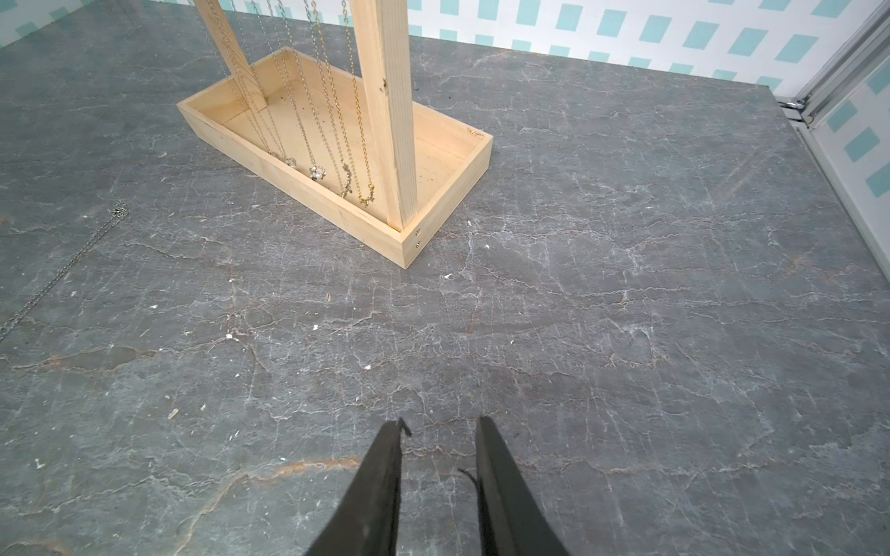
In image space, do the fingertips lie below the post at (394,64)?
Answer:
Yes
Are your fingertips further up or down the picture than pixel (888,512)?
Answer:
Up
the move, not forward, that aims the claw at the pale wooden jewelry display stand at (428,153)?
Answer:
Left by 0.6 inches; up by 1.6 inches
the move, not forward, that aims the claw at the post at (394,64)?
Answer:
Left by 1.0 inches; up by 4.1 inches
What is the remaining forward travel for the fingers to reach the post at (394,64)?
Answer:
5.2 inches
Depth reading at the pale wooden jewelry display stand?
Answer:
13.9 inches
